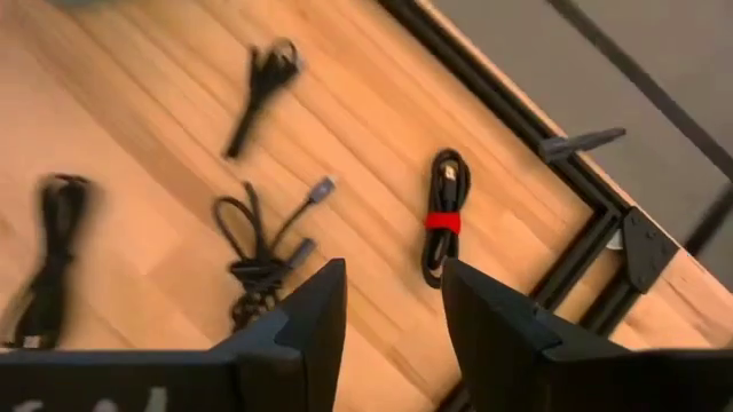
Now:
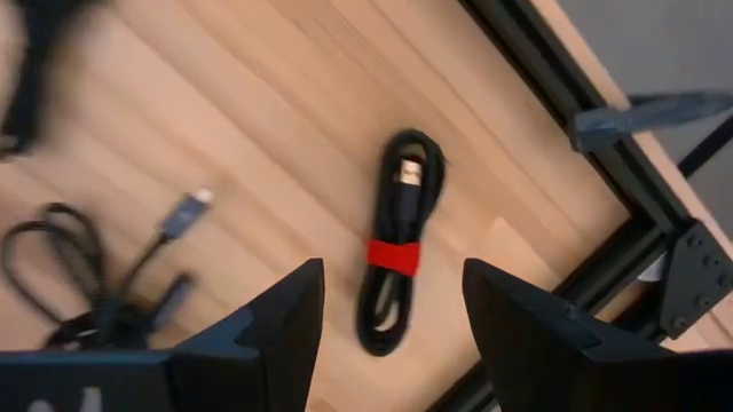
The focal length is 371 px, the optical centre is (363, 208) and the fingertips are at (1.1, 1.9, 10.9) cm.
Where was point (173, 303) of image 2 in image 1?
[300, 257]
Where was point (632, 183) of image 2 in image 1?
[587, 185]
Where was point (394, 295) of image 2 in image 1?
[445, 251]
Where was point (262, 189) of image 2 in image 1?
[361, 186]
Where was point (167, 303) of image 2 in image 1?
[294, 260]
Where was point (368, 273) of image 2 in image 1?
[427, 236]
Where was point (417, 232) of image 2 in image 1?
[457, 209]
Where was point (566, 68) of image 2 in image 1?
[529, 116]
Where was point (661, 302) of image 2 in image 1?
[627, 264]
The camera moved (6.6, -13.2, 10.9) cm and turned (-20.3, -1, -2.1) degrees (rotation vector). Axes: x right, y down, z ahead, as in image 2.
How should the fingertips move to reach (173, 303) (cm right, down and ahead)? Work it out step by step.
In image 1: (300, 257)
Lens distortion: small
With the camera's turn undone = (300, 257) rotated by (20.3, 1, 2.1) degrees = (306, 122)
Shift in y = 122 - 303 = -181 px
Pixels from centre = 122 - 208 = -86 px
Depth = (focal length × move down - pixels from centre × move ahead) / shift = (371 × (-13.2) - (-86) × 10.9) / (-181) = (-4897.2 - (-937.4)) / (-181) = -3959.8 / (-181) = 21.9 cm
Right of the camera = (x - centre x) × depth / focal length = (173 - 363) × 21.9 / 371 = -11.2 cm
Down from the camera = (y - centre y) × depth / focal length = (303 - 208) × 21.9 / 371 = 5.6 cm
Offset = (right, down, depth) - fingertips = (-11.2, 5.6, 21.9) - (1.1, 1.9, 10.9) = (-12.3, 3.7, 11.0) cm
Would closing now pinch that exact spot? no
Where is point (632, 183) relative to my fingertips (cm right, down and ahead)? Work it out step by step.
In image 1: (587, 185)
Lens distortion: small
With the camera's turn undone = (587, 185) rotated by (20.3, 1, 2.1) degrees = (619, 53)
Shift in y = 53 - 183 = -130 px
Pixels from centre = 53 - 208 = -155 px
Depth = (focal length × move down - pixels from centre × move ahead) / shift = (371 × (-13.2) - (-155) × 10.9) / (-130) = (-4897.2 - (-1689.5)) / (-130) = -3207.7 / (-130) = 24.7 cm
Right of the camera ≈ 18.3 cm
Down from the camera ≈ -1.6 cm
Offset = (right, down, depth) - fingertips = (18.3, -1.6, 24.7) - (1.1, 1.9, 10.9) = (17.2, -3.5, 13.8) cm
Would closing now pinch that exact spot? no
